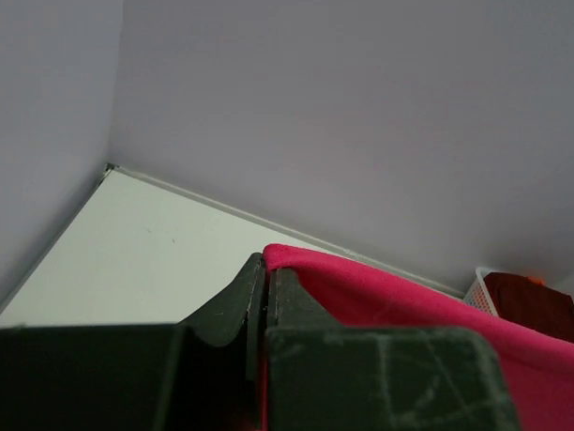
Is the spot at x=486, y=6 less than 300 millimeters out from the lens?
[A] Yes
[B] No
B
farther from camera: the spot at x=111, y=322 or the spot at x=197, y=177?
[A] the spot at x=197, y=177
[B] the spot at x=111, y=322
A
At what distance from the camera does the spot at x=378, y=216 appear?
[A] 871 millimeters
[B] 1579 millimeters
A
Which one is less deep in the scene, the spot at x=365, y=127 or the spot at x=86, y=270?
[A] the spot at x=365, y=127
[B] the spot at x=86, y=270
B
Report the depth value at the spot at x=516, y=49.
[A] 1189 millimeters
[B] 611 millimeters
[C] 2312 millimeters
B
Between the spot at x=516, y=49 and the spot at x=365, y=127, what's the distance?
[A] 124 millimeters
[B] 272 millimeters
B
